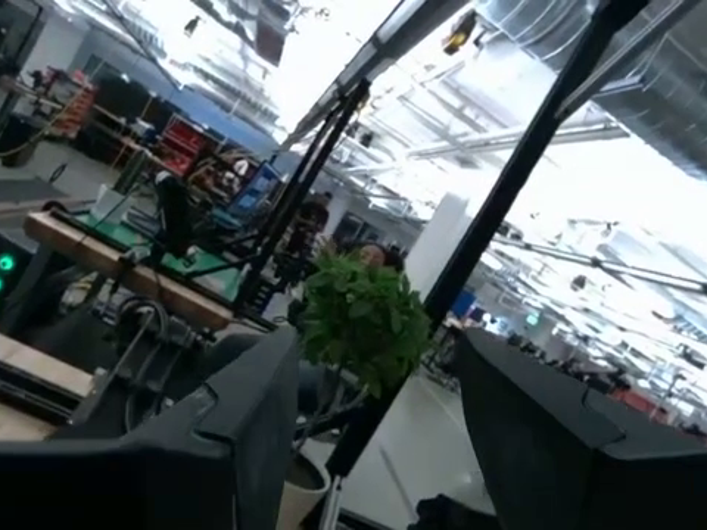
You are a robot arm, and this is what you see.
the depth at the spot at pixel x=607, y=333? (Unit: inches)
211 inches
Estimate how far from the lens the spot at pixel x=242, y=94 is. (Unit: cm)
543 centimeters
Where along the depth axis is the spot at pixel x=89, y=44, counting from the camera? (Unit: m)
5.26 meters
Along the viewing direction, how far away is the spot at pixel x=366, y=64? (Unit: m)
2.87 meters
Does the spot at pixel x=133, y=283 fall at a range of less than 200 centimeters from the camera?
Yes
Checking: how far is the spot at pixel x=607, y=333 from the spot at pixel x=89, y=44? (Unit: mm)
6653 millimeters
